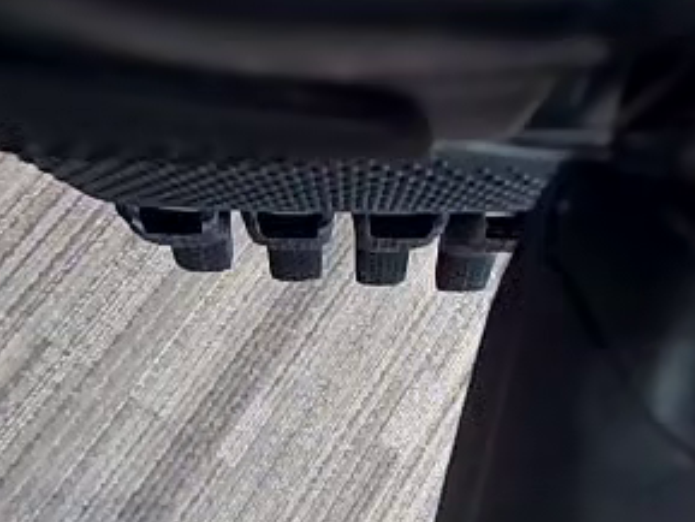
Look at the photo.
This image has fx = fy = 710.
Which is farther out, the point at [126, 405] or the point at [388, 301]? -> The point at [388, 301].
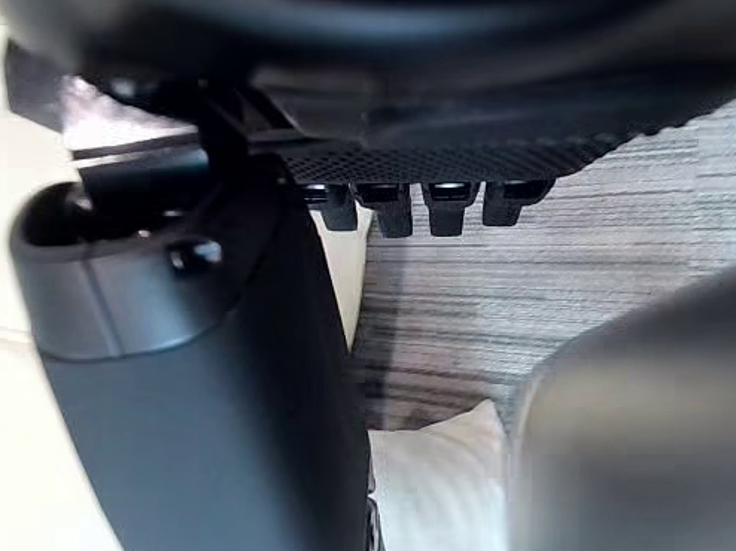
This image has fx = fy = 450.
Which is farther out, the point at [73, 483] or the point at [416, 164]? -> The point at [73, 483].
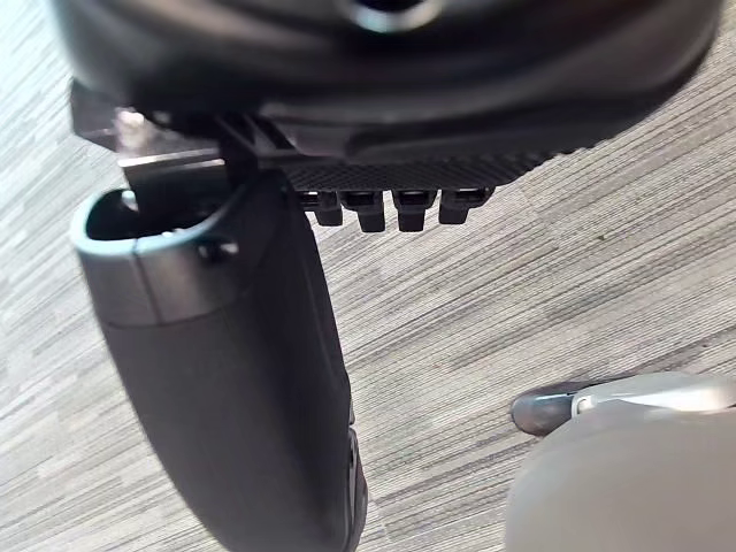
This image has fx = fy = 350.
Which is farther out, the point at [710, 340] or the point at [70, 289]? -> The point at [70, 289].
